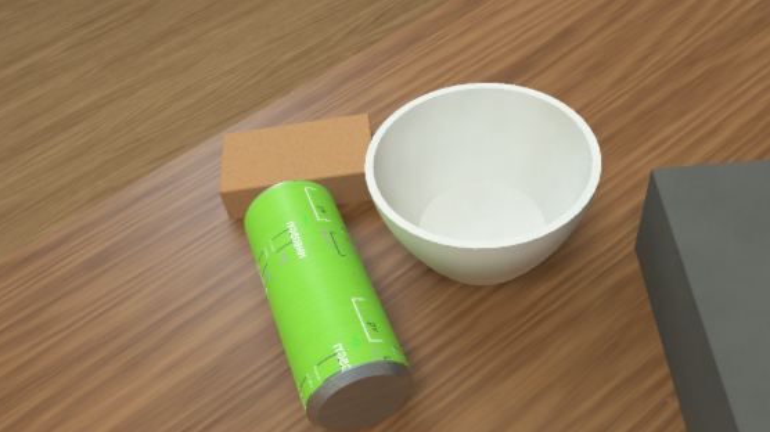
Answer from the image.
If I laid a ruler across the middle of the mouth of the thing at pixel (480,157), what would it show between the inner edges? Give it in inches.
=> 4
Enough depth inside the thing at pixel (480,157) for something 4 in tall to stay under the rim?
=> no
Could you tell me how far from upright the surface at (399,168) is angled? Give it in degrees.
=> 20
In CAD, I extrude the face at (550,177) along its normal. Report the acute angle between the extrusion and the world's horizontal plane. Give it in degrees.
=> 25
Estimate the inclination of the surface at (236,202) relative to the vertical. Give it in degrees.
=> 0
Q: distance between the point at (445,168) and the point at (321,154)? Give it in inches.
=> 3
